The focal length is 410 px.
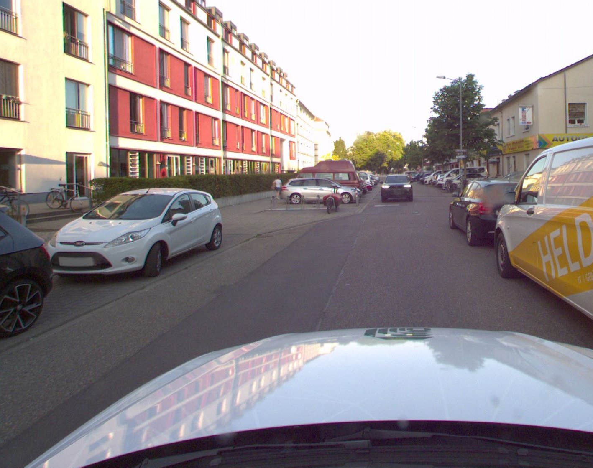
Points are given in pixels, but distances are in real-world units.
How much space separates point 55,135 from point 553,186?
888 inches

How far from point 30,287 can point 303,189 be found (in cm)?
1769

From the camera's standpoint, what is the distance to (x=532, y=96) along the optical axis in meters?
26.4

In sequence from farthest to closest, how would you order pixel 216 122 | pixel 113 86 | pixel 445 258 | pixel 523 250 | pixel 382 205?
pixel 216 122
pixel 113 86
pixel 382 205
pixel 445 258
pixel 523 250

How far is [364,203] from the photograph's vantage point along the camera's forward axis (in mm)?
21823

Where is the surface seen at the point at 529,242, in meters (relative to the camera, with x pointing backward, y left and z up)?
(-4.29, -2.67, -0.14)

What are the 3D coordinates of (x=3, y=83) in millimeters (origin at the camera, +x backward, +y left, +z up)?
(-18833, 11440, 6146)

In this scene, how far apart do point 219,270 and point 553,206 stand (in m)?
5.89

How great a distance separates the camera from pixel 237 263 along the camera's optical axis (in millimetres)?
8516

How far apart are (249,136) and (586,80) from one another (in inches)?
1307

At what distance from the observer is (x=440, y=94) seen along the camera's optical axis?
31.0 metres

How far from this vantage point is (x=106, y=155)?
2462 centimetres

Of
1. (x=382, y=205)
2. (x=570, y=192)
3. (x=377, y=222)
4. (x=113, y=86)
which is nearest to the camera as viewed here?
(x=570, y=192)

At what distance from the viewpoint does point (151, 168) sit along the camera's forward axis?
1150 inches

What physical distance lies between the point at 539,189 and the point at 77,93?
23.7m

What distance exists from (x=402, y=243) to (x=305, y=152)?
6842 centimetres

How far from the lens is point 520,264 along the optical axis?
15.9 feet

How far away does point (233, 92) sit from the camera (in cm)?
4116

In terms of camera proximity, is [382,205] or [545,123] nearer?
[382,205]

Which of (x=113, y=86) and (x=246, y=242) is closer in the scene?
(x=246, y=242)

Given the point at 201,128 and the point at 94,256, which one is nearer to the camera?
the point at 94,256

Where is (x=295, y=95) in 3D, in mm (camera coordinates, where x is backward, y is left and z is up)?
(-63923, 165, 21672)

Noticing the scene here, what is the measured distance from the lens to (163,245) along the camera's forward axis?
324 inches
